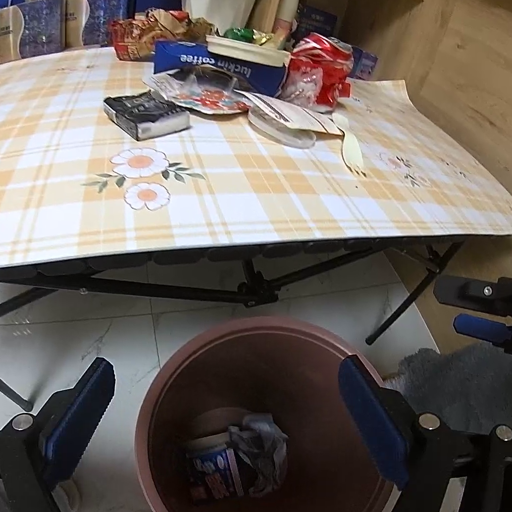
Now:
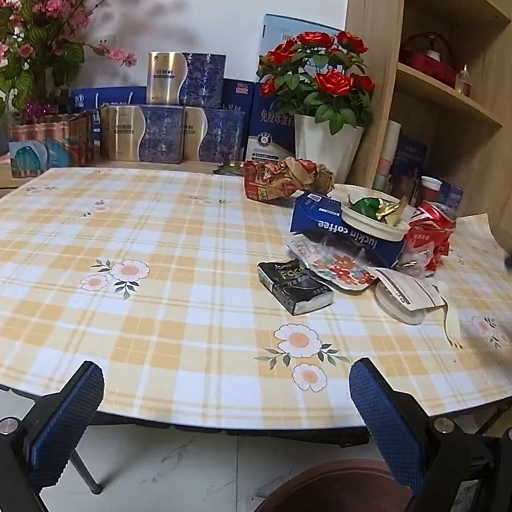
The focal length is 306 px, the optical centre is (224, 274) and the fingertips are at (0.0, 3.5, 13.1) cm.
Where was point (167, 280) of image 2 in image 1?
[8, 138]
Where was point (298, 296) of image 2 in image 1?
[141, 118]
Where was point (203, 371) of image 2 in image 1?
[21, 208]
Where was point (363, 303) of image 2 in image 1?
[232, 128]
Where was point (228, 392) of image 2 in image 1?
[43, 224]
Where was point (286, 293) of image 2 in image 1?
[129, 118]
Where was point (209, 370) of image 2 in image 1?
[28, 206]
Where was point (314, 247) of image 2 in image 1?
[179, 84]
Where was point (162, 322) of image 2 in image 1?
out of view
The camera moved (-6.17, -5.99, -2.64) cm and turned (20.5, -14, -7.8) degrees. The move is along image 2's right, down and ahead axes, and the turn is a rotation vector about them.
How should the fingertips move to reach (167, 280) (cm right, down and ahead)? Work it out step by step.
Match in image 1: (8, 138)
Lens distortion: too large to triangulate
Depth by eye ≈ 28.9 cm
Right of the camera = (x − centre x) × depth ÷ focal length = (167 − 224) × 28.9 ÷ 306 = -5.4 cm
Down from the camera = (y − centre y) × depth ÷ focal length = (280 − 274) × 28.9 ÷ 306 = 0.6 cm
From the fingertips = (right, down, depth) − fingertips = (-5.4, 0.6, 28.9) − (0.0, 3.5, 13.1) = (-5.4, -2.9, 15.8) cm
Between the fingers? no
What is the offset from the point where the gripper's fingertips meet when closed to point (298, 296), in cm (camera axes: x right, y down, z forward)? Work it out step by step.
Match in image 1: (141, 118)
Lens distortion: too large to triangulate
Depth by eye ≈ 26.5 cm
Right of the camera ≈ 6.6 cm
Down from the camera ≈ 2.0 cm
From the fingertips = (right, down, depth) − fingertips = (6.6, 2.0, 26.5) − (0.0, 3.5, 13.1) = (6.6, -1.5, 13.4) cm
Between the fingers? no
